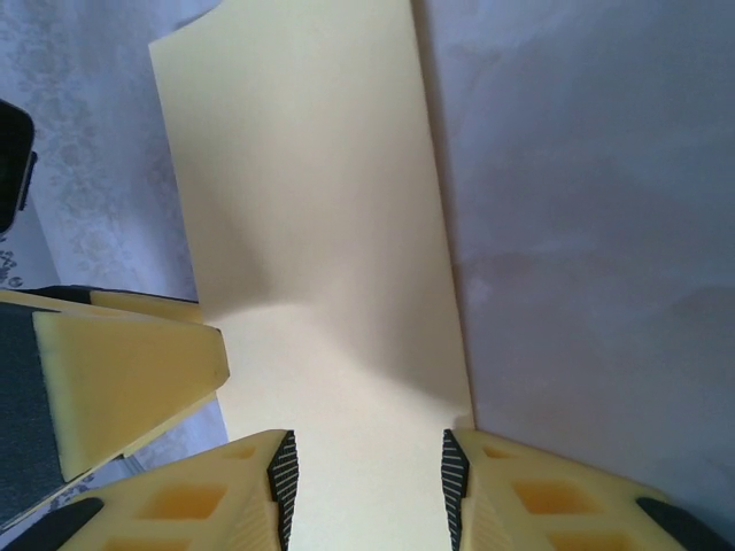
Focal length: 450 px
[INFO] the thin yellow paper sheet at (294, 106) forward separation from fingertips along the gripper's pointing direction: 39 mm.
[INFO] vertical aim offset for the thin yellow paper sheet at (294, 106), gripper frame: Up by 64 mm.
[INFO] the thin yellow paper sheet at (294, 106) lateral side vs the fingertips: Left.
